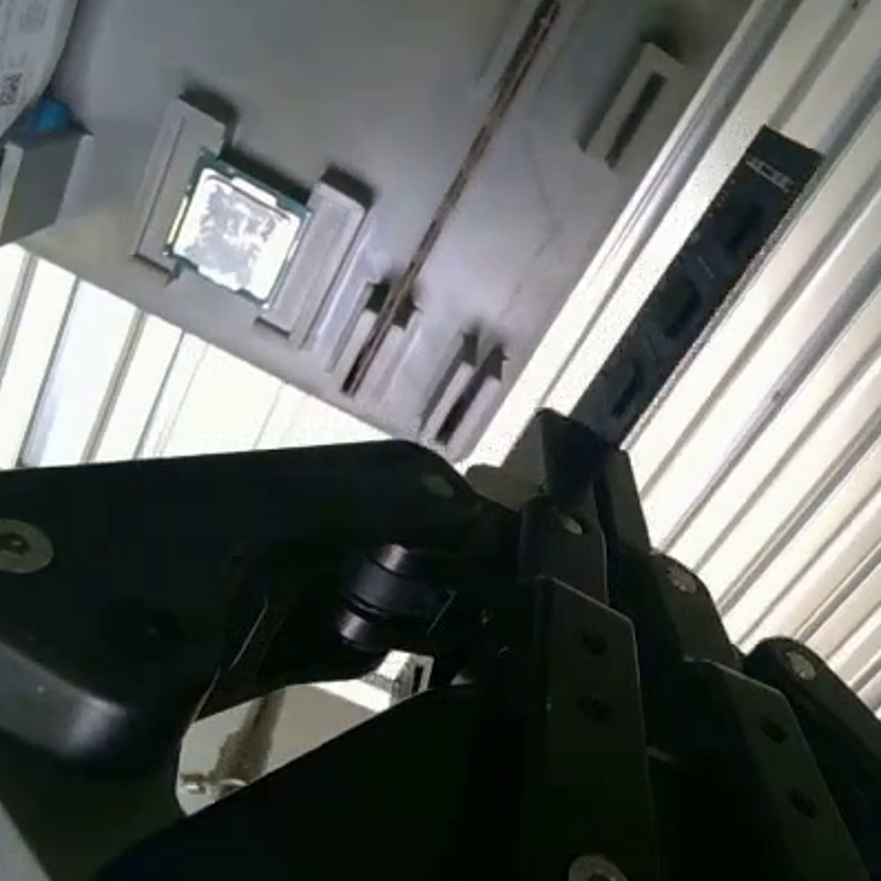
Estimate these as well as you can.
Work out how long the ram is. No need to be exact.
Answer: Estimated 2 inches.
